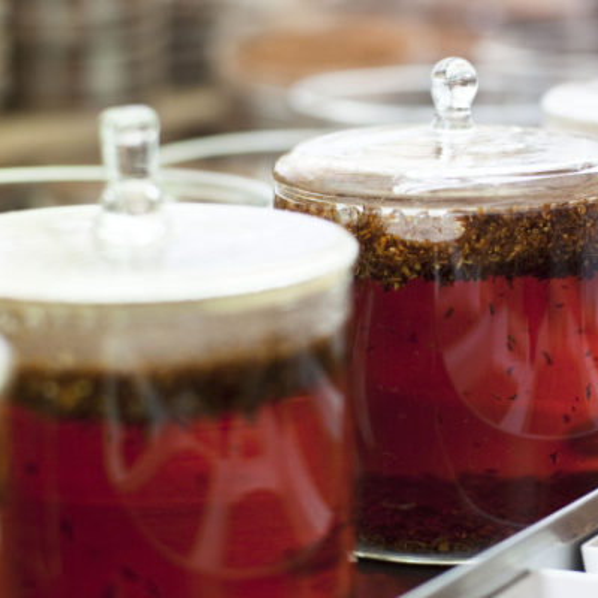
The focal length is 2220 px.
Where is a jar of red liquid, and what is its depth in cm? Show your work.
Location: (477, 319)
Edge pixels: (459, 59), (491, 543)
Size in the image = √((491 − 459)² + (543 − 59)²) = 485 px
Real size ≈ 19.7 cm
Depth = focal length × real size ÷ size in the image = 2220 × 19.7 ÷ 485 = 90.2 cm
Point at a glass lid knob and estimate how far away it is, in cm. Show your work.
Location: (130, 181)
Edge pixels: (130, 106), (130, 250)
Size in the image = 250 − 106 = 144 px
Real size ≈ 5.1 cm
Depth = focal length × real size ÷ size in the image = 2220 × 5.1 ÷ 144 = 78.6 cm
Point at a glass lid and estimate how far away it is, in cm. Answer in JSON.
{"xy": [455, 157], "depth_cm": 90.8}
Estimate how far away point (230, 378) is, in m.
0.768
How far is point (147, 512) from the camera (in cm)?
76.6
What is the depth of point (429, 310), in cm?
88.8
